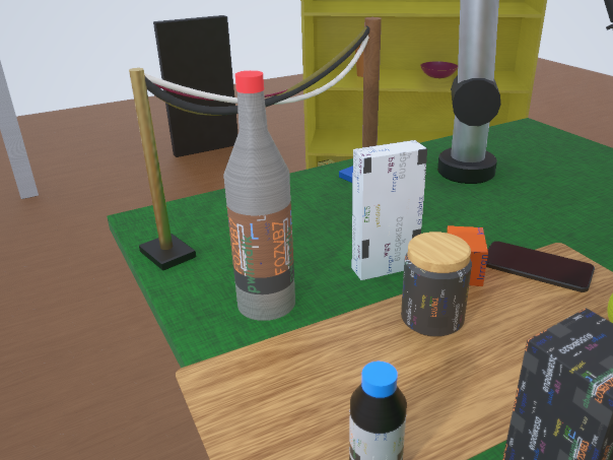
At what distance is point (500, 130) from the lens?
1321 millimetres

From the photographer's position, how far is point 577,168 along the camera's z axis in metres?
1.12

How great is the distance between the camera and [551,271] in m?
0.79

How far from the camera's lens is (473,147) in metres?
1.05

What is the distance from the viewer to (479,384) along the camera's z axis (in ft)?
2.03

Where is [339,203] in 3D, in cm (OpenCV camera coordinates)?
(5.8, -4.7, 101.3)

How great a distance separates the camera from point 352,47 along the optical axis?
0.96m

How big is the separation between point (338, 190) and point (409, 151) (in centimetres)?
34.0

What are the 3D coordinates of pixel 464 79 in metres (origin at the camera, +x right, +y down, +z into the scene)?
(0.280, -0.267, 1.007)

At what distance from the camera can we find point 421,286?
0.66 metres

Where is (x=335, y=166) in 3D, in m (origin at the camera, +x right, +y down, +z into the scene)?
(0.059, -0.129, 1.160)

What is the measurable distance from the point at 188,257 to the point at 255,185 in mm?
263

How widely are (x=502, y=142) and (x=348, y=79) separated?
106.8 centimetres

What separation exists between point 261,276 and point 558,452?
1.299 ft

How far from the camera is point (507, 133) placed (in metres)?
1.30

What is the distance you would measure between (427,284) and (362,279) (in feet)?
0.53

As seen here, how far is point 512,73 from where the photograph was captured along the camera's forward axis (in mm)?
2248
